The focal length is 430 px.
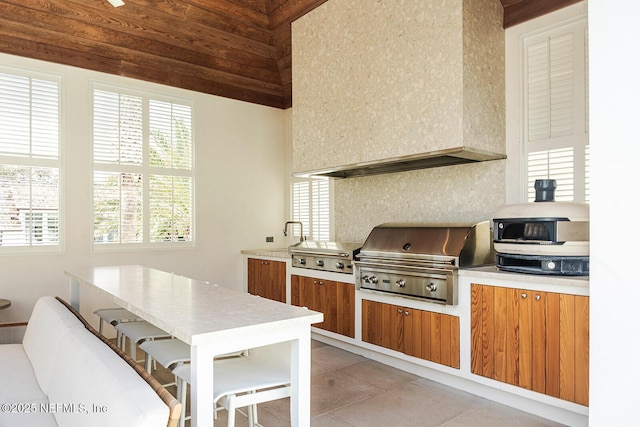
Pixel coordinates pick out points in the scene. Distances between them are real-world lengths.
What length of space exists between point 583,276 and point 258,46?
423cm

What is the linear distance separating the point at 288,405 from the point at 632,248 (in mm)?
2165

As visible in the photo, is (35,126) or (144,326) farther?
(35,126)

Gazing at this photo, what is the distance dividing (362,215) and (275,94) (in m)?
2.27

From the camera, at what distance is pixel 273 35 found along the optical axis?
5172 millimetres

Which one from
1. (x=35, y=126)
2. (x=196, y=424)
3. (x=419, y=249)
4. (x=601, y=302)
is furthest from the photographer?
(x=35, y=126)

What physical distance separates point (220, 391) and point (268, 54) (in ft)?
15.0

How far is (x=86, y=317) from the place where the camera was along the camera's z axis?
14.6 ft

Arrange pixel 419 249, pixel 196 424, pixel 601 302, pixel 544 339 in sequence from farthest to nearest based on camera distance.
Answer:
pixel 419 249 > pixel 544 339 > pixel 601 302 > pixel 196 424

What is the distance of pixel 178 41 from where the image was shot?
4715 mm

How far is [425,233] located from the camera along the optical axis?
3424mm

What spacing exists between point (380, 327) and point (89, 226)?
10.1ft

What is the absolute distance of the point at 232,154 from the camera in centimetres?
550

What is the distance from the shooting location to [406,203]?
4.16 meters

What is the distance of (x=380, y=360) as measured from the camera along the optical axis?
12.4 ft

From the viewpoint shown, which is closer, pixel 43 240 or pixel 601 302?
pixel 601 302

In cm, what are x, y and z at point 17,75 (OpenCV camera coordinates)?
(-284, -129, 407)

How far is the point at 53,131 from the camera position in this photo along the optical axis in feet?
13.9

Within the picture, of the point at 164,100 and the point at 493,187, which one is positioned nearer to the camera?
the point at 493,187

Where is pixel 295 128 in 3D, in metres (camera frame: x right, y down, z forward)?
(-0.26, -0.90, 4.61)

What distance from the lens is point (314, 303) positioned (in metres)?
4.41

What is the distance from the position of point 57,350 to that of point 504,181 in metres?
3.19

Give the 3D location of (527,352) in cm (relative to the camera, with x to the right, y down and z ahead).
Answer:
(130, 87, 271)
